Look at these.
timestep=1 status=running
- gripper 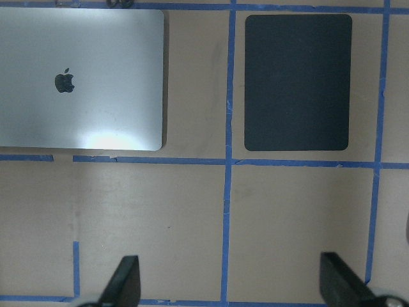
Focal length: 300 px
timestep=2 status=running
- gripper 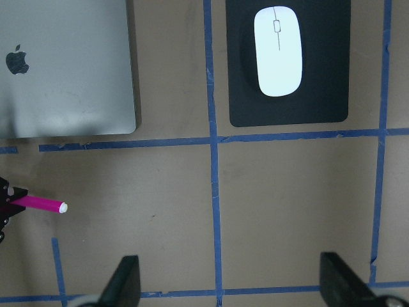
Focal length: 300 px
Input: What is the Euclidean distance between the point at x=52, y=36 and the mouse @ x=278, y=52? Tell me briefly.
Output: Just about 11.6 inches.
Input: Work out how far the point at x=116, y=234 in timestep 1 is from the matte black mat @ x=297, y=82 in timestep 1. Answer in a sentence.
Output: I'd say 15.0 inches.
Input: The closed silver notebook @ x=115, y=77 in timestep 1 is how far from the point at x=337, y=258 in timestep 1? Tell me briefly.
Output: Roughly 16.3 inches in a straight line.
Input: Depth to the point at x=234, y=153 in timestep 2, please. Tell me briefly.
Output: Depth: 16.8 inches.
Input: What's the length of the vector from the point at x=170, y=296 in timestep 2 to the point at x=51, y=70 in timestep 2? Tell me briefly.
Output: 14.8 inches
